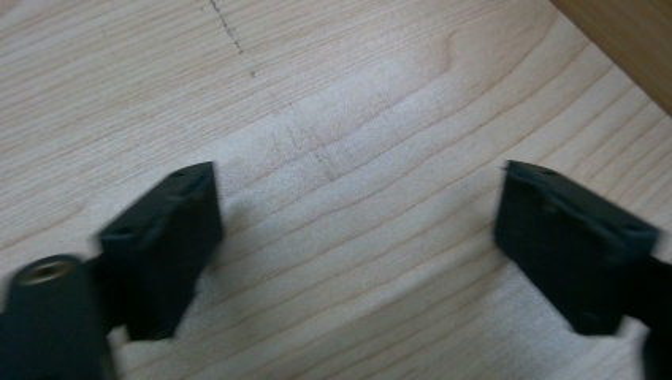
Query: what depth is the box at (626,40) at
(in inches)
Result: About 4.5 inches
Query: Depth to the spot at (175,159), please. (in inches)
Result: About 4.2 inches
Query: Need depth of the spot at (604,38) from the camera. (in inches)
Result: About 4.7 inches
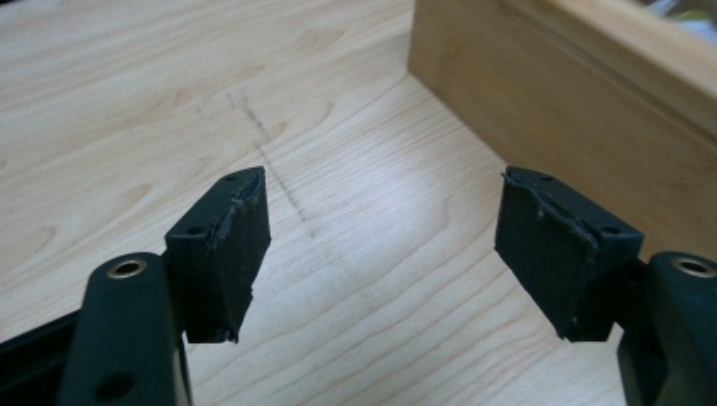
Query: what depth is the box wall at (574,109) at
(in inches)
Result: About 6.1 inches
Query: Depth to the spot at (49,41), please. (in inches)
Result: About 10.6 inches
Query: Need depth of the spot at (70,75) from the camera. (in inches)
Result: About 9.8 inches
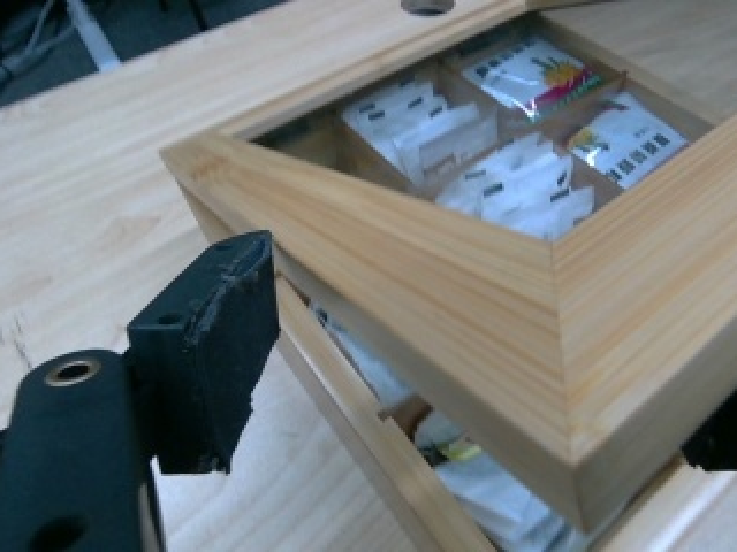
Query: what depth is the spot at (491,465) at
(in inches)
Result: About 6.7 inches
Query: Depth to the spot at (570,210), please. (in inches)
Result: About 8.2 inches
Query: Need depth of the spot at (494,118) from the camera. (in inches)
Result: About 9.6 inches
